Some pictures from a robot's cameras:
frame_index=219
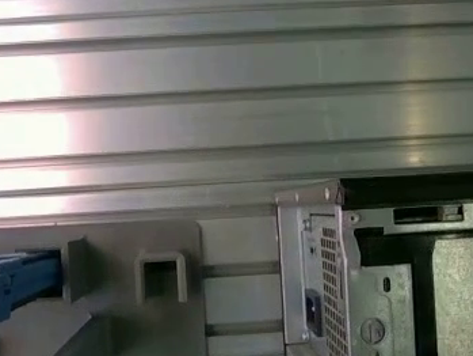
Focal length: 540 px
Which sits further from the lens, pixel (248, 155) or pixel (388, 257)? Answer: Pixel (248, 155) is the more distant one.
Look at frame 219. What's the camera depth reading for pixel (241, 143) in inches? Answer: Estimated at 14.6 inches.
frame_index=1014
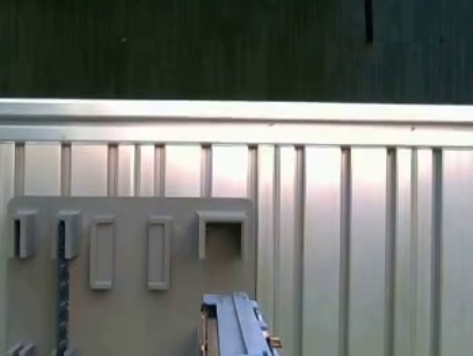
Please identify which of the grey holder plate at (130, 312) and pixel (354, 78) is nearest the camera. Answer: The grey holder plate at (130, 312) is in front.
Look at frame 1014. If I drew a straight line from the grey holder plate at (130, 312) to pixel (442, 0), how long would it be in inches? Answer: Estimated: 47.3 inches.
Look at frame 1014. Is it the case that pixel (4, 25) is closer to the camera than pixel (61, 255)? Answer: No.
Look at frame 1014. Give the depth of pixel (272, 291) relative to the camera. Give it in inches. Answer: Around 17.9 inches.
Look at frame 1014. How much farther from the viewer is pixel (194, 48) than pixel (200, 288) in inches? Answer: Around 33.1 inches deeper.
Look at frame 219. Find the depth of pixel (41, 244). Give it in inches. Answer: Roughly 13.8 inches from the viewpoint.
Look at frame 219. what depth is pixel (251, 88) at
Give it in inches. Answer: It's about 14.7 inches away.
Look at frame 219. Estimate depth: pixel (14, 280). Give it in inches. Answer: It's roughly 9.3 inches from the lens.
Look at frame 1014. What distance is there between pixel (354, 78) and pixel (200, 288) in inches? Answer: The distance is about 38.5 inches.
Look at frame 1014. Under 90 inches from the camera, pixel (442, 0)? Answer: Yes.
